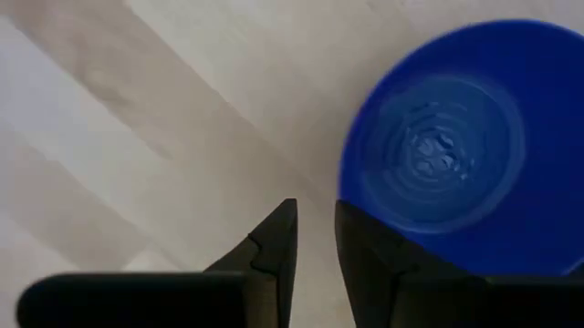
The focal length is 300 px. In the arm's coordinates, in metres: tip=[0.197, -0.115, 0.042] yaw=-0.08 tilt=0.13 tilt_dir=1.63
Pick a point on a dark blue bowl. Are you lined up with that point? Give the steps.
Dark blue bowl: at (453, 145)
Spot straight below the gripper: (312, 175)
Error right in the image ~ 0.075 m
Error up in the image ~ 0.017 m
Image right, in the arm's axes = (cos(yaw), sin(yaw)) = (cos(-0.08), sin(-0.08)) = (0.997, -0.080)
Image up, in the arm's axes = (-sin(yaw), cos(yaw)) = (0.080, 0.997)
Move = error right * image right + error up * image up = 0.075 * (0.997, -0.080) + 0.017 * (0.080, 0.997) = (0.076, 0.011) m
Target = tip + move = (0.197, -0.115) + (0.076, 0.011) = (0.273, -0.104) m
Distance to move = sqrt(0.076**2 + 0.011**2) = 0.077 m
Lined up (within 0.02 m)? 0.077 >= 0.02, so no
